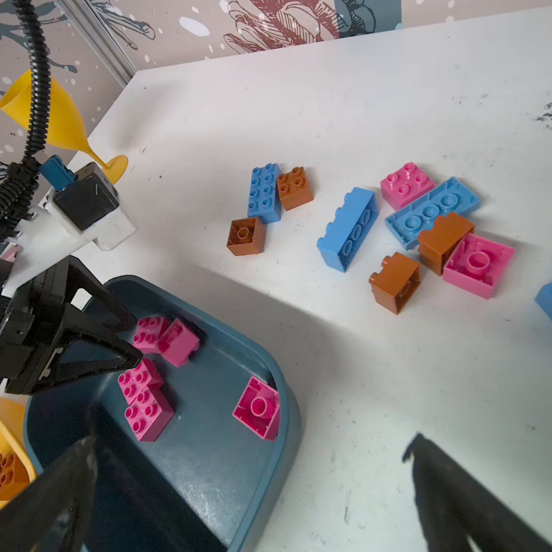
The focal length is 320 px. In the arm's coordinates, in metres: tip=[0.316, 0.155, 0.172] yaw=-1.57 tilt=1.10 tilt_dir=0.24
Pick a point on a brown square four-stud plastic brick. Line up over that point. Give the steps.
Brown square four-stud plastic brick: pixel (248, 230)
Spot straight below the gripper: (353, 477)
Offset right in the picture ≈ -0.068 m
Offset up in the picture ≈ 0.211 m
Picture right, in the arm's axes = (cos(yaw), sin(yaw)) = (cos(-1.57), sin(-1.57)) = (0.001, -1.000)
Picture up, in the arm's axes = (-sin(yaw), cos(yaw)) = (1.000, 0.001)
Move = offset right × picture right + offset up × picture up = -0.068 × (0.001, -1.000) + 0.211 × (1.000, 0.001) = (0.211, 0.068) m
Target = tip + move = (0.316, 0.155) + (0.211, 0.068) = (0.527, 0.223) m
Length of the move = √(0.211² + 0.068²) = 0.222 m
Lined up to begin with (within 0.02 m)? 0.222 ≥ 0.02, so no
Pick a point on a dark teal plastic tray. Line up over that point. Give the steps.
Dark teal plastic tray: pixel (188, 489)
Spot straight below the gripper: (353, 477)
Offset right in the picture ≈ -0.133 m
Offset up in the picture ≈ -0.005 m
Picture right, in the arm's axes = (cos(yaw), sin(yaw)) = (cos(-1.57), sin(-1.57)) = (0.001, -1.000)
Picture up, in the arm's axes = (-sin(yaw), cos(yaw)) = (1.000, 0.001)
Move = offset right × picture right + offset up × picture up = -0.133 × (0.001, -1.000) + (-0.005) × (1.000, 0.001) = (-0.005, 0.133) m
Target = tip + move = (0.316, 0.155) + (-0.005, 0.133) = (0.311, 0.288) m
Length of the move = √((-0.005)² + 0.133²) = 0.133 m
Lined up to begin with (within 0.02 m)? 0.133 ≥ 0.02, so no
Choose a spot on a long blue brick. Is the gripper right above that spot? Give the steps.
Long blue brick: pixel (355, 216)
Spot straight below the gripper: (353, 477)
Offset right in the picture ≈ 0.039 m
Offset up in the picture ≈ 0.175 m
Picture right, in the arm's axes = (cos(yaw), sin(yaw)) = (cos(-1.57), sin(-1.57)) = (0.001, -1.000)
Picture up, in the arm's axes = (-sin(yaw), cos(yaw)) = (1.000, 0.001)
Move = offset right × picture right + offset up × picture up = 0.039 × (0.001, -1.000) + 0.175 × (1.000, 0.001) = (0.175, -0.039) m
Target = tip + move = (0.316, 0.155) + (0.175, -0.039) = (0.491, 0.116) m
Length of the move = √(0.175² + (-0.039)²) = 0.179 m
Lined up (within 0.02 m)? 0.179 ≥ 0.02, so no
